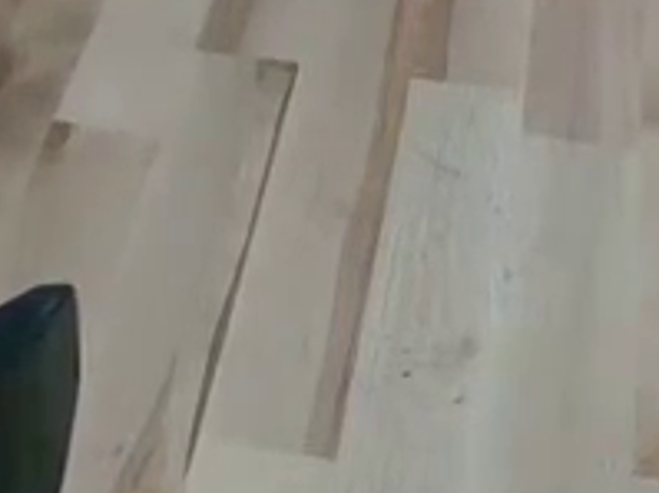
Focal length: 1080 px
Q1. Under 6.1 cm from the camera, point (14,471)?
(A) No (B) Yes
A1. A

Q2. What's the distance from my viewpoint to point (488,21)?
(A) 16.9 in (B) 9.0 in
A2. A

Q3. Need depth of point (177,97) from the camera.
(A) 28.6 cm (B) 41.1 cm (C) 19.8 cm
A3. B

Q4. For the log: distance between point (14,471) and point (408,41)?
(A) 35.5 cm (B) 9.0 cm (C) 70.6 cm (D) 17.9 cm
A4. A

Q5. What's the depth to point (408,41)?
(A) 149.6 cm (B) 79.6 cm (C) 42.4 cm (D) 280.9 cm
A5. C

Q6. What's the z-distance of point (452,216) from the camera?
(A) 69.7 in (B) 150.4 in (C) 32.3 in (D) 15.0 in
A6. D

